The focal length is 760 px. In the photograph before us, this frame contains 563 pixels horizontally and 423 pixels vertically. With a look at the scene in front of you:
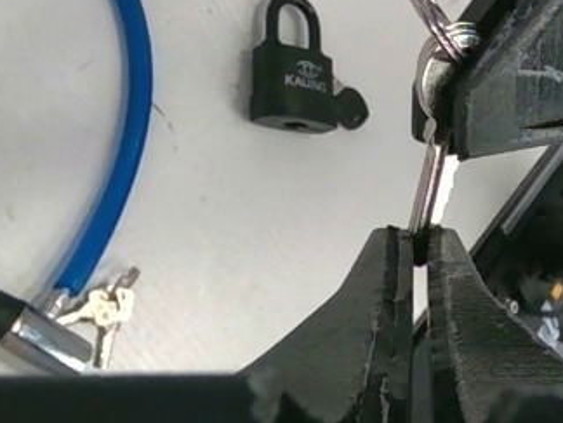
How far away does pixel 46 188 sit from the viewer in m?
0.403

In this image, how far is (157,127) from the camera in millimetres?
441

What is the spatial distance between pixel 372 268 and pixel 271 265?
365 mm

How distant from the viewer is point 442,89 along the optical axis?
141 mm

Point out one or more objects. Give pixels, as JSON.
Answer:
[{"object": "silver key", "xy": [431, 173]}]

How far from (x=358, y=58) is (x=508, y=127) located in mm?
405

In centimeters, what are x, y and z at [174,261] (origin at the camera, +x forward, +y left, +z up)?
(44.2, 5.7, -2.7)

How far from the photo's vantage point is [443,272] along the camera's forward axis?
4.50 inches

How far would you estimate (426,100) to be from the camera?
5.60 inches

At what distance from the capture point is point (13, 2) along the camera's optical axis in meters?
0.400

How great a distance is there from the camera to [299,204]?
49.8 centimetres

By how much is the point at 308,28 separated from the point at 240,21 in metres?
0.049

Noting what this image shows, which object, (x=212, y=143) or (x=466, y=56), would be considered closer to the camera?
(x=466, y=56)

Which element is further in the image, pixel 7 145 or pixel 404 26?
pixel 404 26

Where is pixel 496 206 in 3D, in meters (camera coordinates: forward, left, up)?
(0.622, -0.181, 0.004)

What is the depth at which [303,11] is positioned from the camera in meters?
0.494

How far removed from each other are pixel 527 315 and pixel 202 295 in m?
0.317

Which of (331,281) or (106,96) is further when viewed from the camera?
(331,281)
